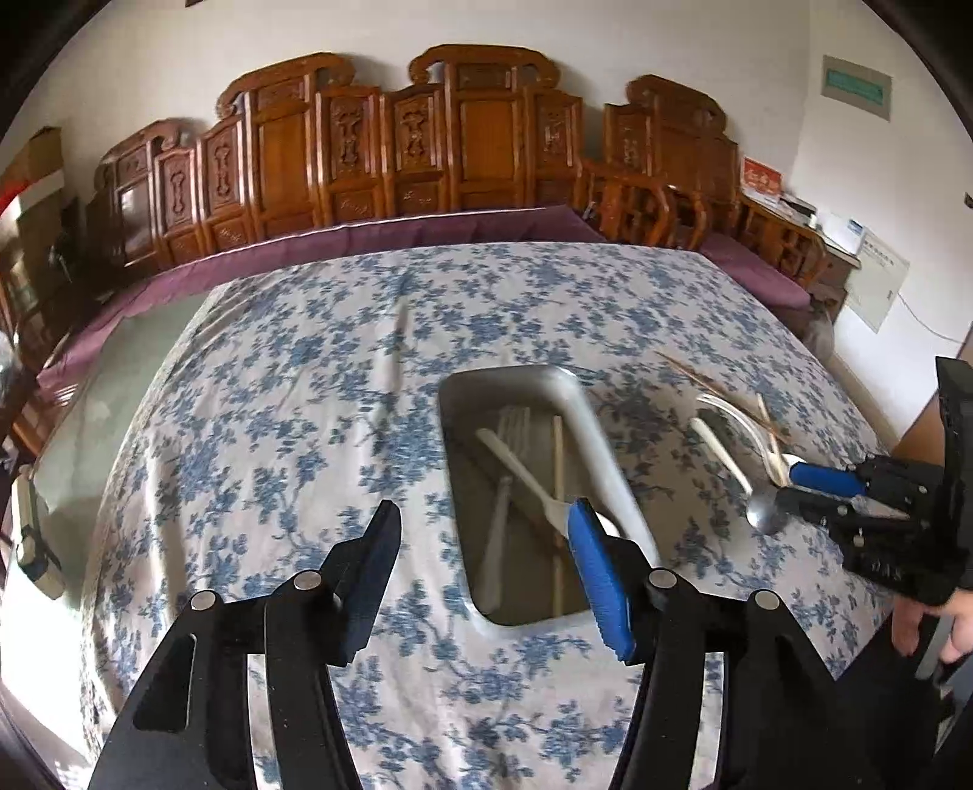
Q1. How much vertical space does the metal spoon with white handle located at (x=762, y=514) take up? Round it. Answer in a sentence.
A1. I'd say 0.03 meters.

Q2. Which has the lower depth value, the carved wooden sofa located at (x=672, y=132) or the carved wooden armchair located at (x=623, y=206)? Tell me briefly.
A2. Going with the carved wooden armchair.

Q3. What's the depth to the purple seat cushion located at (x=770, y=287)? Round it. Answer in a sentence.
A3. That's 0.89 meters.

